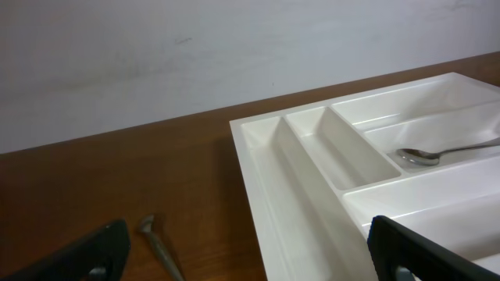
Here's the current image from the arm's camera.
The spoon at pixel 423,158 sits on which side of the fingers, left or right? Tell me briefly.
Looks like right.

distance left right from fingers to the utensil at pixel 160,250? Answer in a sentence.
My estimate is 10.3 centimeters left.

how far ahead of the gripper tips is the spoon at pixel 423,158 along its axis
Tell me briefly.
Estimated 23.6 centimeters.

What's the image-vertical offset of the utensil at pixel 160,250 from the gripper's line in the wrist camera? Answer in a sentence.
Offset is 16.8 centimeters down.

How much approach distance remains between the fingertips and the utensil at pixel 160,250? Tell me briefly.
The utensil at pixel 160,250: 13.4 centimeters.

